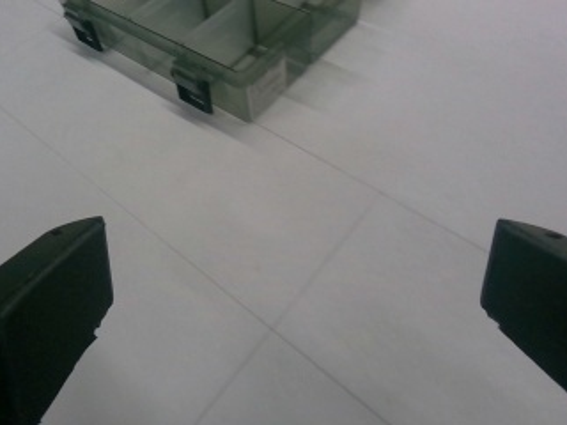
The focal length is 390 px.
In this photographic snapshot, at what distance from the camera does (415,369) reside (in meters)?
0.167

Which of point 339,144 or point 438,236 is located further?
point 339,144

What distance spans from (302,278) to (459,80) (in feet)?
0.549

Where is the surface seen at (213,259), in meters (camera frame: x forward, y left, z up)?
(0.196, 0.036, -0.024)

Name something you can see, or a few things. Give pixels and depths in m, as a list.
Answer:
- white table [328,220]: 0.204 m

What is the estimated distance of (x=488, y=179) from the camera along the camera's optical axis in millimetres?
213

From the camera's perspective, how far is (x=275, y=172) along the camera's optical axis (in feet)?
0.727

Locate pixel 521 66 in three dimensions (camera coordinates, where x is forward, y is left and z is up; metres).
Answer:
(0.255, -0.152, 0.094)

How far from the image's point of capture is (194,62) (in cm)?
21.6

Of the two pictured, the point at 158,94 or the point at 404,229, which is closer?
the point at 404,229

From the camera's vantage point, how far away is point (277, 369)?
0.168 metres

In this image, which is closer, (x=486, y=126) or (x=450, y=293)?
(x=450, y=293)

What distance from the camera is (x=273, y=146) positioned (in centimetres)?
23.1

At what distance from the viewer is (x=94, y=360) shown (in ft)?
0.565

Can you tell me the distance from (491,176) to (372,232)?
0.243ft

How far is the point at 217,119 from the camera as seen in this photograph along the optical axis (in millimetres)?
244

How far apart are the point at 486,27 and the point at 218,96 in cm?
19.5

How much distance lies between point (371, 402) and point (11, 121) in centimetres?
28.2
